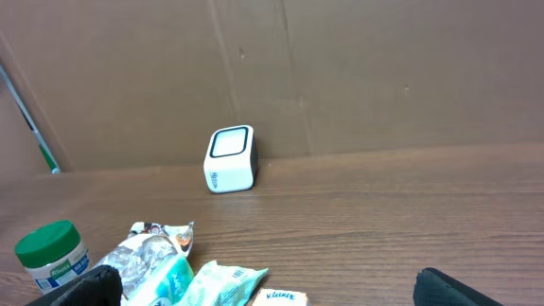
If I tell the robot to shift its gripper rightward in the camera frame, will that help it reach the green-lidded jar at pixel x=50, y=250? no
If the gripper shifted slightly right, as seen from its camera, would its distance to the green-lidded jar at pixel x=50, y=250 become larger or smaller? larger
